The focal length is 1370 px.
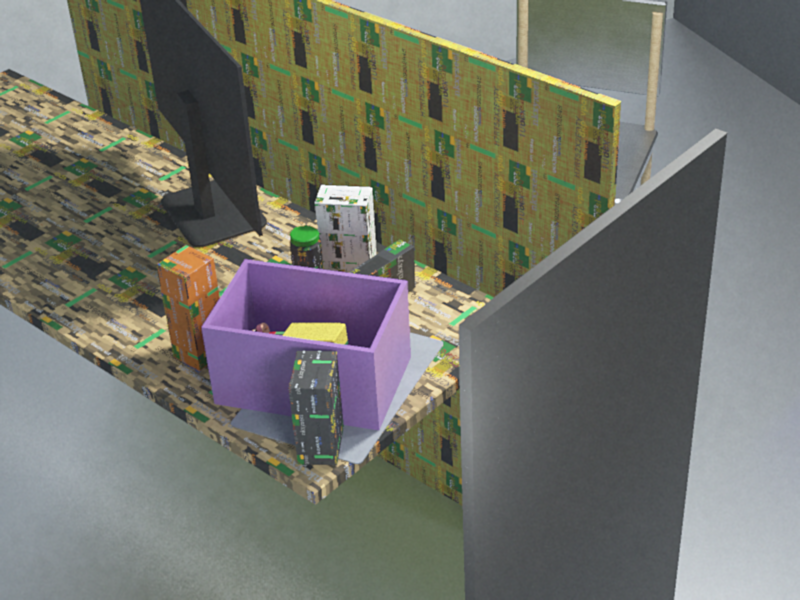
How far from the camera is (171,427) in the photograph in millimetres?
3706

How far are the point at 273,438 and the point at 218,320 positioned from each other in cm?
22.1

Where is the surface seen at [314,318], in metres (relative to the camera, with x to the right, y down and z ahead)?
(-0.154, 0.033, 2.469)

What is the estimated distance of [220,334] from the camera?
7.509 feet

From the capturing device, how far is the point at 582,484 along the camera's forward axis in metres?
2.151

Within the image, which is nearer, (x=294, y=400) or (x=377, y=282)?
(x=294, y=400)

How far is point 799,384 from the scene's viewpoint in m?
3.732

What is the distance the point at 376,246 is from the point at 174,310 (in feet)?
1.652

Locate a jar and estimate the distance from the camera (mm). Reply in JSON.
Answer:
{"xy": [306, 247], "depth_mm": 2597}

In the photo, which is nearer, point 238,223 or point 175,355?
point 175,355

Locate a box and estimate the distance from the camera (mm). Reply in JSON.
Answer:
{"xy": [188, 302], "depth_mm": 2377}

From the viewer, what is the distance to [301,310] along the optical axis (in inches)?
97.10

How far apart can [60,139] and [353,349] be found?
125.4 centimetres

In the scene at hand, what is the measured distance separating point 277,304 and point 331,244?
0.225 metres

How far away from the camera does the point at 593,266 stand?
6.230 ft

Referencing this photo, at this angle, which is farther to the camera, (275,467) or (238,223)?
(238,223)

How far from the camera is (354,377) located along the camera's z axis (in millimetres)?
2262

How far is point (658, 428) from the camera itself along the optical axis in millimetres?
2302

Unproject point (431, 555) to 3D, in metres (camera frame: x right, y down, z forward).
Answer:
(0.076, 0.613, 3.298)
